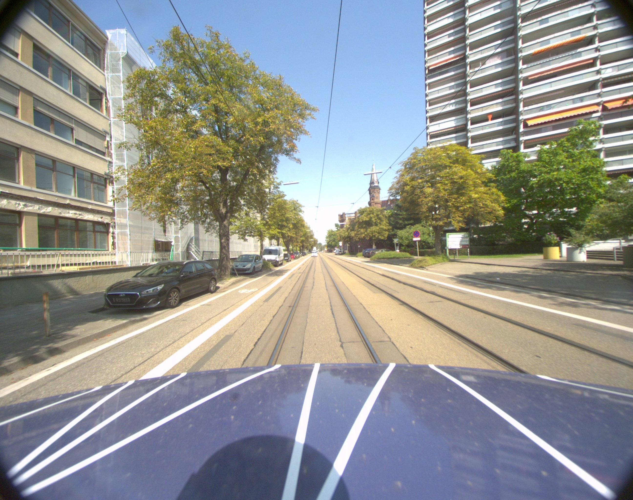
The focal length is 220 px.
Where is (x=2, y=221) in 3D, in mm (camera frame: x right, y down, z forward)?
(-22403, -2205, 15790)

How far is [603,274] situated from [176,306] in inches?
706

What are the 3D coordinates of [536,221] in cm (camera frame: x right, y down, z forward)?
(2537, -365, 2581)

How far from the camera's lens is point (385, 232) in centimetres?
4515

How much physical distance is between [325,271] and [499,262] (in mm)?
14032

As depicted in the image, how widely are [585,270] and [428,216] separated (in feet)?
36.4

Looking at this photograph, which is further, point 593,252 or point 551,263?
point 593,252

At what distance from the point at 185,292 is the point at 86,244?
2084 cm

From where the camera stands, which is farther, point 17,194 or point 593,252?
point 593,252

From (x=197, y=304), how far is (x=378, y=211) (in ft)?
136

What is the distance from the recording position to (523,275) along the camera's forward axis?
11.6 m

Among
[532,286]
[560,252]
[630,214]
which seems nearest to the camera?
[532,286]

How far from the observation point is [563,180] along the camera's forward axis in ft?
63.7

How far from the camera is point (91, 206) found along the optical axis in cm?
1841

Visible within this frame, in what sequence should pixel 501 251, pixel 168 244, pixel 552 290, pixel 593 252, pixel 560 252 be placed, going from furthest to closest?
pixel 168 244
pixel 501 251
pixel 560 252
pixel 593 252
pixel 552 290

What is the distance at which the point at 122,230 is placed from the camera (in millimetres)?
21507

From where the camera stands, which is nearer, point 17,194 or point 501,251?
point 17,194

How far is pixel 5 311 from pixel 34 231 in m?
12.5

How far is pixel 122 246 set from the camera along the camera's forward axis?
70.7ft

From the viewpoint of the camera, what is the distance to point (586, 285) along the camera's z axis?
839 centimetres

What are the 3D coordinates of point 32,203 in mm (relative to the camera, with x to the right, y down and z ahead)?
(-18852, -3277, 14709)

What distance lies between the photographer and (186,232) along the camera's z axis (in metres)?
27.7

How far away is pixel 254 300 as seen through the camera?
7.95 meters
